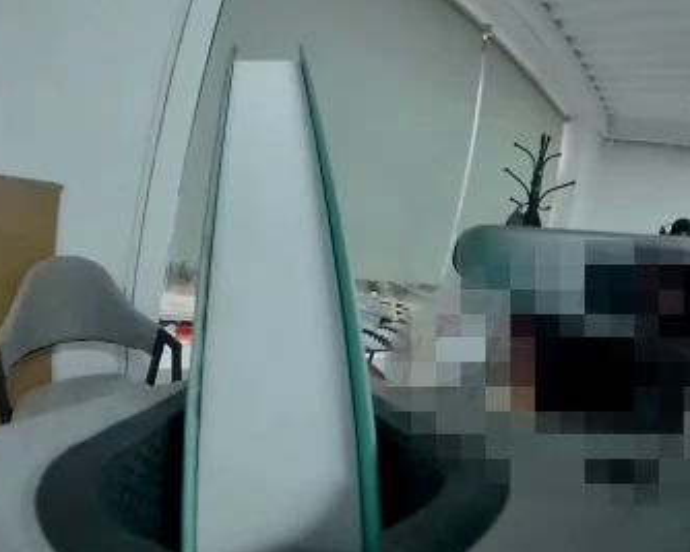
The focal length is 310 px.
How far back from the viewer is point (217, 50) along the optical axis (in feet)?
3.001

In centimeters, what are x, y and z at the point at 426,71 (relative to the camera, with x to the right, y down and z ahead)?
(50.1, -109.7, 152.4)

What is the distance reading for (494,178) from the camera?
2141mm

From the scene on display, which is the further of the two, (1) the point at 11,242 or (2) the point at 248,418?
(1) the point at 11,242

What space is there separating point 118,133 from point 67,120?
16.5 cm

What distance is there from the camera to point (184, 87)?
0.767 m

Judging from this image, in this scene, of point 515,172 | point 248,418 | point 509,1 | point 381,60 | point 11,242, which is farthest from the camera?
point 515,172

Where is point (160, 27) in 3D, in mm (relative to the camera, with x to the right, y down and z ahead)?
(-535, -769, 657)

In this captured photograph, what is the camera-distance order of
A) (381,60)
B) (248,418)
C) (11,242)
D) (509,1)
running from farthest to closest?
1. (509,1)
2. (381,60)
3. (11,242)
4. (248,418)

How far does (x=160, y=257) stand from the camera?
88.7 cm

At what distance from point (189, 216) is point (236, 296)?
1178 mm

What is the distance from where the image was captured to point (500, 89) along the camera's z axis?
77.01 inches

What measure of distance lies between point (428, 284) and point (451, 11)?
5.573 ft

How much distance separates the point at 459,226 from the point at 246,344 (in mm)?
2141

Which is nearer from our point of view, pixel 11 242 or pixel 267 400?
pixel 267 400

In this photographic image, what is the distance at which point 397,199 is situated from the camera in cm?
167.1

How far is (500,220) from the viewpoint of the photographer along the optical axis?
7.644 feet

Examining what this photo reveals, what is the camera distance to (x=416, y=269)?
1.931 m

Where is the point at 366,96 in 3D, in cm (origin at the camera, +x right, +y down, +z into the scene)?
(13.6, -84.9, 135.9)

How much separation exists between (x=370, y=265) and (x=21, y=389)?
164.2 centimetres

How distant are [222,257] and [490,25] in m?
2.492

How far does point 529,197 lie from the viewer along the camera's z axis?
5.293 ft

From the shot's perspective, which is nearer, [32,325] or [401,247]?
[32,325]
